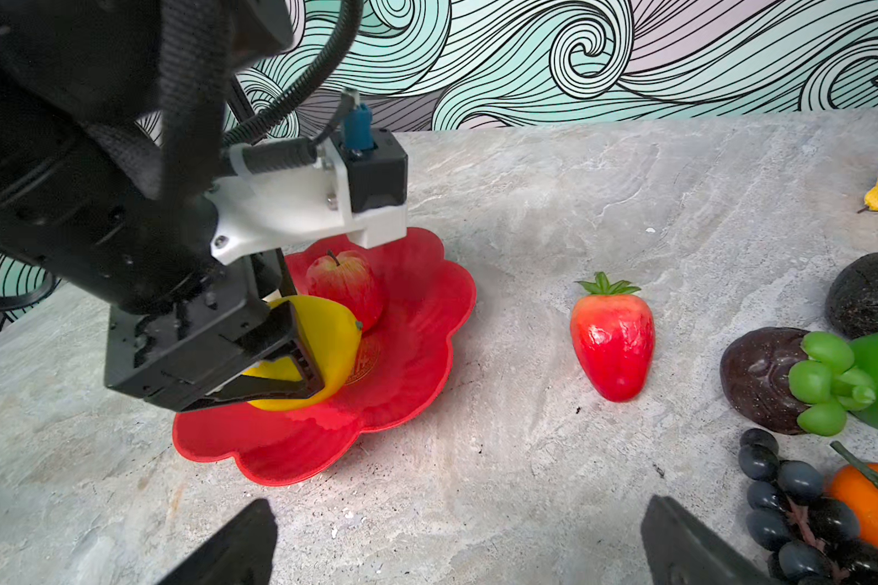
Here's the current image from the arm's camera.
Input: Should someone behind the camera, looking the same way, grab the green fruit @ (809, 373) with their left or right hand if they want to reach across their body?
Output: left
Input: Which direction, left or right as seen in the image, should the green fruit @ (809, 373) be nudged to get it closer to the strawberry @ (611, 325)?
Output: left
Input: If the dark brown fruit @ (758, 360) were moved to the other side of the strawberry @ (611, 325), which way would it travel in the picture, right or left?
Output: left
